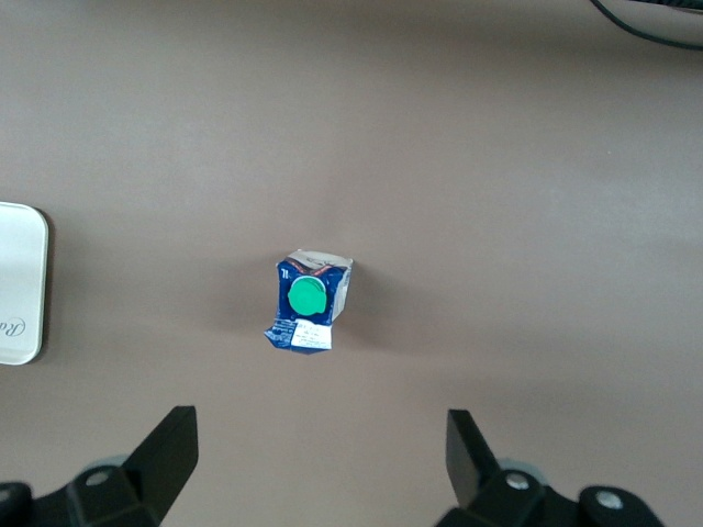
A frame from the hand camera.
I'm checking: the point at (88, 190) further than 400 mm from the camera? Yes.
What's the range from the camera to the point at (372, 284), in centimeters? 56 cm.
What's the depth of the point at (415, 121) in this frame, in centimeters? 54 cm.
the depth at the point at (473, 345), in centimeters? 57 cm.
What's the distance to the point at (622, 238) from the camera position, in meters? 0.55 m.
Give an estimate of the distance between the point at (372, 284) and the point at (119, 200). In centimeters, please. 36 cm.
